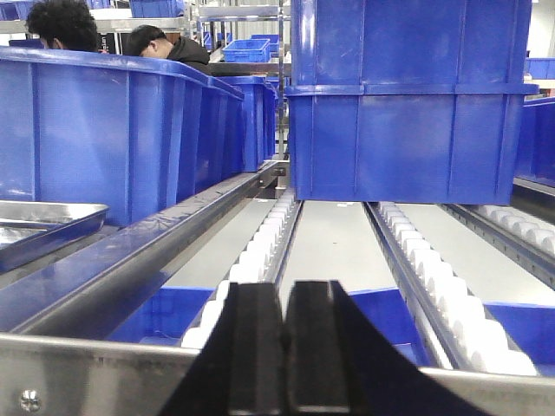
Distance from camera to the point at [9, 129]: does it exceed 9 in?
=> yes
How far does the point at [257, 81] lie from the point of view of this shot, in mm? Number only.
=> 930
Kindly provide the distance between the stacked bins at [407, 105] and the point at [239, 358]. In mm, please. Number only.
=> 577
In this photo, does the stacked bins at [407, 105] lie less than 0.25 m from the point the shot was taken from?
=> no
